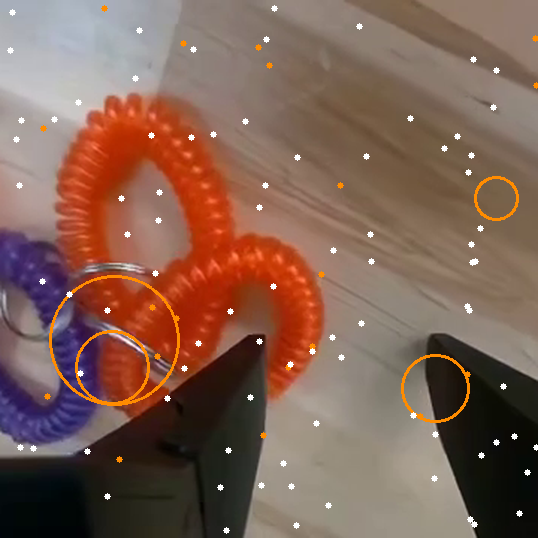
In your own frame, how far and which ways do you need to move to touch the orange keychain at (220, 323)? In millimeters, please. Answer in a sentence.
The fingertips will meet the orange keychain at (220, 323) after a gripper-frame move of 30 mm to the left, 5 mm up and 5 mm forward.

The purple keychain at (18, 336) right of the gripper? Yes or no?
no

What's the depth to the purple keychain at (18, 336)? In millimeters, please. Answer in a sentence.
The purple keychain at (18, 336) has a depth from the camera of 131 mm.

